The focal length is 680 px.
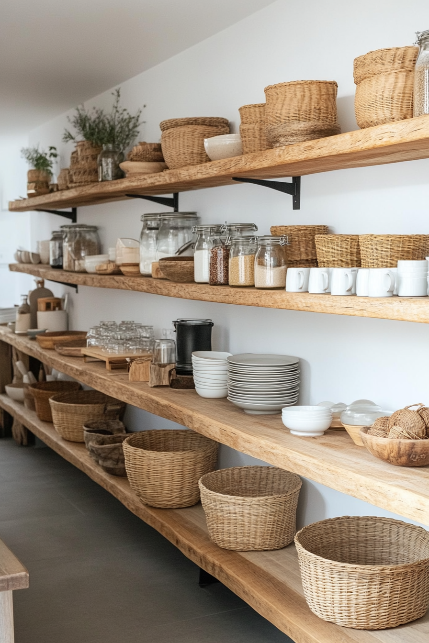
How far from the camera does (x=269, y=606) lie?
2.00 m

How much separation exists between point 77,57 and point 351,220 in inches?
75.2

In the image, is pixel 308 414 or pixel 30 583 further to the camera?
pixel 30 583

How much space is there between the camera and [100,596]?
2.67 meters

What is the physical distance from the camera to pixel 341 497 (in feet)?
7.90

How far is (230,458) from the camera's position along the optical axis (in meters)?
3.07

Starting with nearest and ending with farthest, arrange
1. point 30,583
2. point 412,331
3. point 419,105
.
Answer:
point 419,105 < point 412,331 < point 30,583

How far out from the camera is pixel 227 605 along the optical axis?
8.58 ft

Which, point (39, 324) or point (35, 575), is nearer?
point (35, 575)

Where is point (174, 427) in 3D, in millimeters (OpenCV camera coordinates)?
(-207, 559, 3580)

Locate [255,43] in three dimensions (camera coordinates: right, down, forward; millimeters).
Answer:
(164, -1115, 2738)

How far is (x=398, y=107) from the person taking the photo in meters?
1.75

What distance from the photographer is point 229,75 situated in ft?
9.62

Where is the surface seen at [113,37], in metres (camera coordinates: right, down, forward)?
(-0.45, -1.28, 3.08)

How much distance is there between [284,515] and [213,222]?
4.44ft

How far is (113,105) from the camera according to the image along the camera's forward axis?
3996 millimetres

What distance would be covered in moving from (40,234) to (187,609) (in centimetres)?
384

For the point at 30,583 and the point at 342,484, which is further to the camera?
the point at 30,583

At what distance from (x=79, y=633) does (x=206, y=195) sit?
1.90 meters

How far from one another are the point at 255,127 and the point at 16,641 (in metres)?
1.97

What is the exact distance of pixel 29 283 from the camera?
6.69 m

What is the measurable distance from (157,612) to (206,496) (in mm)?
508

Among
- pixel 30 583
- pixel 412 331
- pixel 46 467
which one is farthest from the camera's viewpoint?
pixel 46 467
